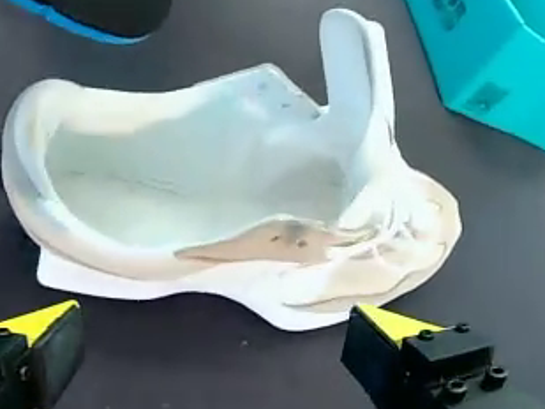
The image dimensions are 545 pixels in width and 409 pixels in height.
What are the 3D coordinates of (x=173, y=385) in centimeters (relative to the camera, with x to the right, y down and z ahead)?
(-5.5, 10.9, 19.7)

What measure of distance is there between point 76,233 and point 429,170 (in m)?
0.306

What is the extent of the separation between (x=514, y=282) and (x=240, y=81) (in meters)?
0.335

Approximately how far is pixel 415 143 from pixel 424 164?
23 mm

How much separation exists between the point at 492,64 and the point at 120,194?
1.184 ft

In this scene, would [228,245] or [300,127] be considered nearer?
[228,245]

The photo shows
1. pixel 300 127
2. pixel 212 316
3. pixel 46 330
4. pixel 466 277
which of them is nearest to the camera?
pixel 46 330

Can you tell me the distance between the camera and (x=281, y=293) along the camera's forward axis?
213mm

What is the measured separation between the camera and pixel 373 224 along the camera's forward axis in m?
0.177

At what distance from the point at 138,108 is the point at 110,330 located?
131 millimetres

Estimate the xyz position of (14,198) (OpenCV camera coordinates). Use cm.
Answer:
(-10.0, -0.1, 12.0)

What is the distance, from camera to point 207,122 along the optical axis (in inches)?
6.95

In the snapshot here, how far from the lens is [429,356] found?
73mm

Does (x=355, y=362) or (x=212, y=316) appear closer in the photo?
(x=355, y=362)

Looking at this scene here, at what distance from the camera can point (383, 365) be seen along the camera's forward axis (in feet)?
0.298

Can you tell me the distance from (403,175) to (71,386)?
0.232 meters

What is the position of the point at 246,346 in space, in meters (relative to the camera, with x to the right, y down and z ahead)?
(-0.014, 0.089, 0.221)

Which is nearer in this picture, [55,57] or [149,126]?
[149,126]

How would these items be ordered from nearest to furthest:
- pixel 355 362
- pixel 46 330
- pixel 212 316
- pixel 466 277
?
pixel 46 330 < pixel 355 362 < pixel 212 316 < pixel 466 277

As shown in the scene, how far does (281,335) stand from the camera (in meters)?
0.230

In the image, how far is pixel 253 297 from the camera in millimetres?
216

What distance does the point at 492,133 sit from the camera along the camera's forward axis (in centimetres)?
40.0

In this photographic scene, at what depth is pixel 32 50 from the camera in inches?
9.93
